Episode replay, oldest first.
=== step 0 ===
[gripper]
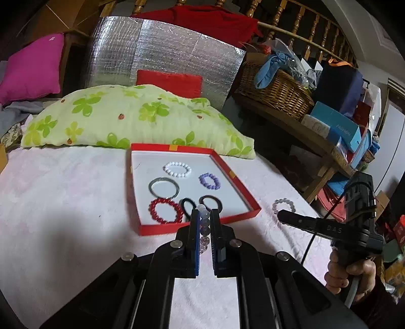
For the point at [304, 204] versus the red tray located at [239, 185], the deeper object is the point at [304, 204].
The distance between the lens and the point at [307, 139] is 53 cm.
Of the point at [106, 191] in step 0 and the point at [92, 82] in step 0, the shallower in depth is the point at [106, 191] in step 0.
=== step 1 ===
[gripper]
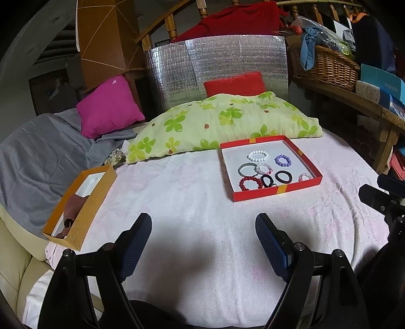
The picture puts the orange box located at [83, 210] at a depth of 36 cm.
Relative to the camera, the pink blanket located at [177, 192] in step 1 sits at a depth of 43 cm.
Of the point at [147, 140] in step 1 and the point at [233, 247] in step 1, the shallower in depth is the point at [233, 247] in step 1.
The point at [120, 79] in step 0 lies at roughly 73 cm from the camera.
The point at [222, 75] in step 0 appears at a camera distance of 88 cm.
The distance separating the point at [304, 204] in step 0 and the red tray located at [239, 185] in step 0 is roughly 33 cm.
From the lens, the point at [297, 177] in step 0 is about 83 cm away.
